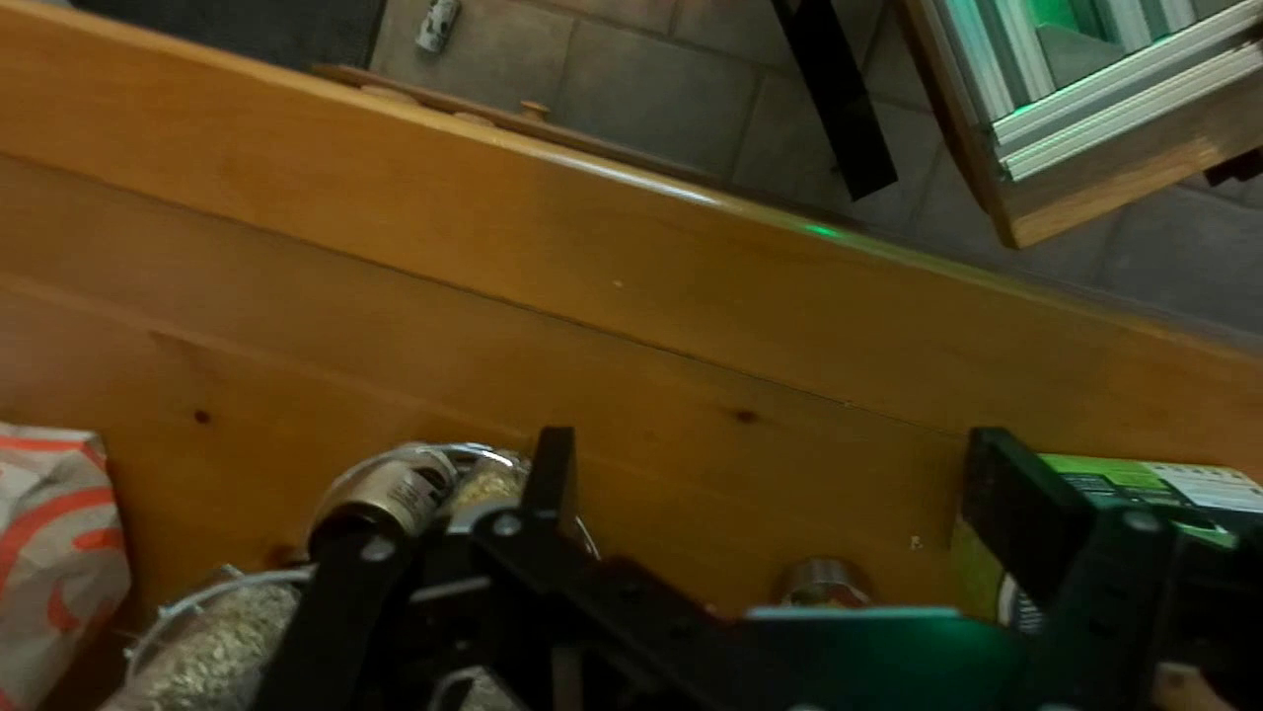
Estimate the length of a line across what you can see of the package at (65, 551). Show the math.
Physical size ≈ 14.1 cm
Opposite edges: (65, 431), (65, 669)
Apparent size = 669 − 431 = 238 px
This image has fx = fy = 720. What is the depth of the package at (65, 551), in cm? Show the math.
Distance = focal length × physical size / apparent size = 720 × 14.1 / 238 = 42.7 cm
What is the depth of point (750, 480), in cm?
42.3
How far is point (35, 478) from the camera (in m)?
0.409
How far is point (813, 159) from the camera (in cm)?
120.3
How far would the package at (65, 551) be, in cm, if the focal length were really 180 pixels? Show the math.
Distance = focal length × physical size / apparent size = 180 × 14.1 / 238 = 10.7 cm
